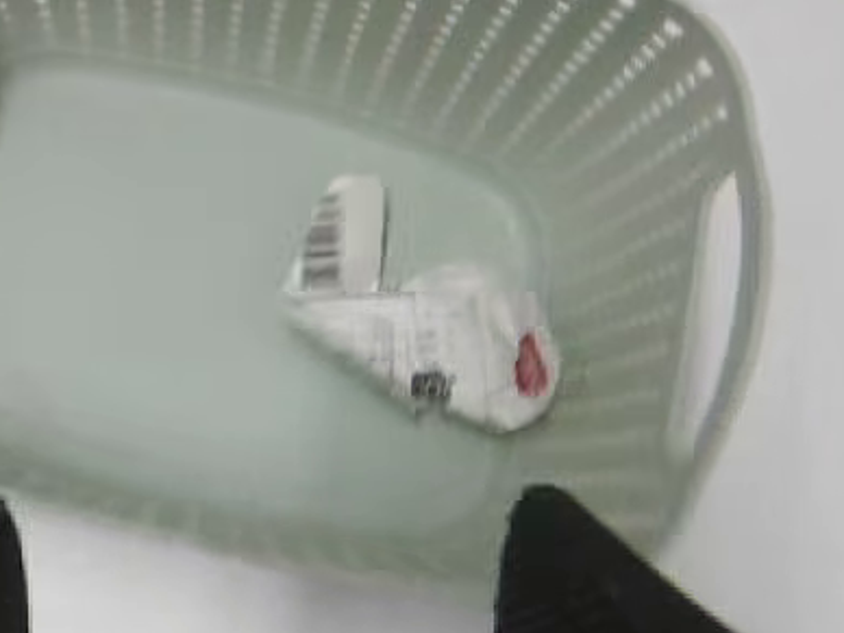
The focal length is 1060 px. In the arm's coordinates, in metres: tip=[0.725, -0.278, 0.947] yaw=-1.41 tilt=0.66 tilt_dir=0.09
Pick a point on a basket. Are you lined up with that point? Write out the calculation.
Basket: pixel (75, 101)
Where the gripper would land if it went straight down: (222, 593)
Error right in the image ≈ -0.042 m
Error up in the image ≈ 0.135 m
Image right, in the arm's axes = (cos(yaw), sin(yaw)) = (cos(-1.41), sin(-1.41)) = (0.160, -0.987)
Image up, in the arm's axes = (-sin(yaw), cos(yaw)) = (0.987, 0.160)
Move = error right * image right + error up * image up = -0.042 * (0.160, -0.987) + 0.135 * (0.987, 0.160) = (0.127, 0.063) m
New position = tip + move = (0.725, -0.278) + (0.127, 0.063) = (0.852, -0.215) m
Distance to move = sqrt(0.127^2 + 0.063^2) = 0.142 m
Lined up (within 0.02 m)? 0.142 >= 0.02, so no
